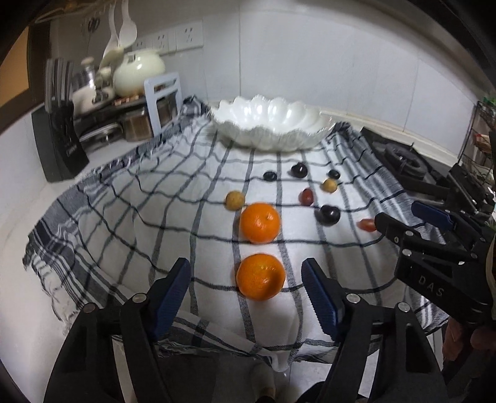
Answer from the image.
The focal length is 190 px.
Need depth of the tan round fruit at (235, 199) from the camera. 24.5 cm
Need depth of the checked cloth at (148, 209) from the camera. 25.9 cm
How much is the width of the tan round fruit at (235, 199)? 2.5 cm
